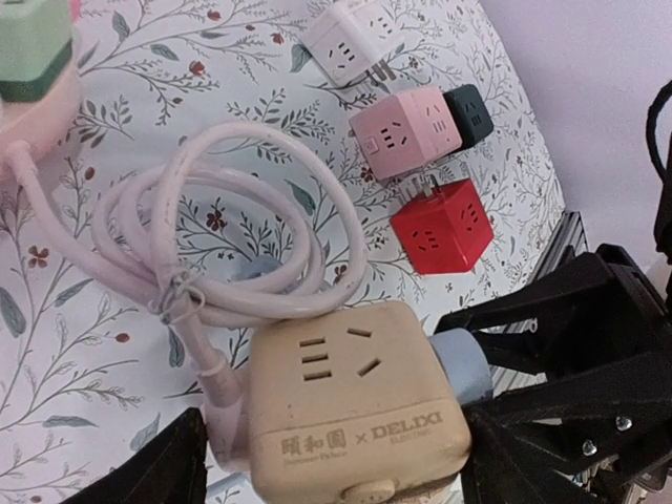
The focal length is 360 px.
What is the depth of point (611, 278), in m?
0.115
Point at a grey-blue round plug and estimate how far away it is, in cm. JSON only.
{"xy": [458, 351], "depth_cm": 10.7}
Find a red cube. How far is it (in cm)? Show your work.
Pixel: (444, 230)
Edges: (429, 198), (462, 271)
Span in the image = √((462 − 429)² + (271 − 198)²) = 80 px
Physical span ≈ 6.5 cm
Depth = focal length × physical span ÷ span in the image = 360 × 6.5 ÷ 80 = 29.2 cm
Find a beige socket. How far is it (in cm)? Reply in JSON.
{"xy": [358, 422], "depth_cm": 7.8}
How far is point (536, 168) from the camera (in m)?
0.507
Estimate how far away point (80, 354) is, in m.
0.164
